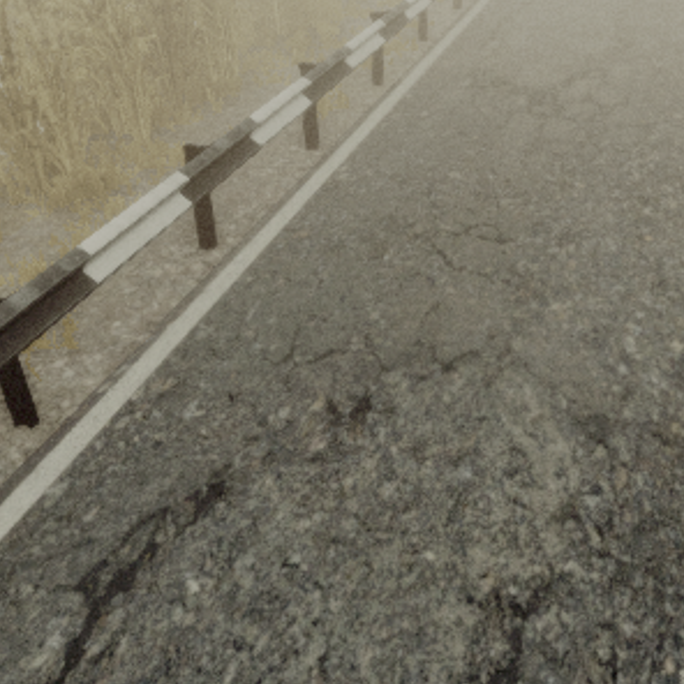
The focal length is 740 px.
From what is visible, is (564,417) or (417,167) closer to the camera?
(564,417)

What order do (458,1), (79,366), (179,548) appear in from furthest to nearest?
1. (458,1)
2. (79,366)
3. (179,548)

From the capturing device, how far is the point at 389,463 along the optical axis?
3986 millimetres

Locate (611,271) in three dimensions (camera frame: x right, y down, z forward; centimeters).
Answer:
(194, -52, 514)

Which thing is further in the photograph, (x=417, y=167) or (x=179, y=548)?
(x=417, y=167)

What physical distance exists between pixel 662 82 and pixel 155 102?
578 centimetres

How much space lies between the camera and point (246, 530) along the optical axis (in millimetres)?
3771

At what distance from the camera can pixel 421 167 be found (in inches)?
262

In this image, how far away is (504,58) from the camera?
8.98 meters

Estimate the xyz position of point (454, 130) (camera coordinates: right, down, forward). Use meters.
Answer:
(1.16, -2.19, 7.28)

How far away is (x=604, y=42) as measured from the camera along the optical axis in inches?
364

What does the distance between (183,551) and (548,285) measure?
9.40ft

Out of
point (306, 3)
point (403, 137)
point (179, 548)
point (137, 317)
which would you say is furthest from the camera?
point (306, 3)

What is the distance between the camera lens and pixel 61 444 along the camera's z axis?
14.3ft

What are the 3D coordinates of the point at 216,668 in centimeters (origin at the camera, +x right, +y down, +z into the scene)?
(-48, 125, 328)

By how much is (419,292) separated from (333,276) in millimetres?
660

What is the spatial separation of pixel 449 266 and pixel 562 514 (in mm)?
2197

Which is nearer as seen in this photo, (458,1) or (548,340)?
(548,340)

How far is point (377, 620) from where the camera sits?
334 centimetres

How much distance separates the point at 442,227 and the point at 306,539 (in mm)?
2931

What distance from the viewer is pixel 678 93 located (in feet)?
25.3

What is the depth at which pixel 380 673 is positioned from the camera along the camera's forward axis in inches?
125

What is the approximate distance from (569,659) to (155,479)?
216cm
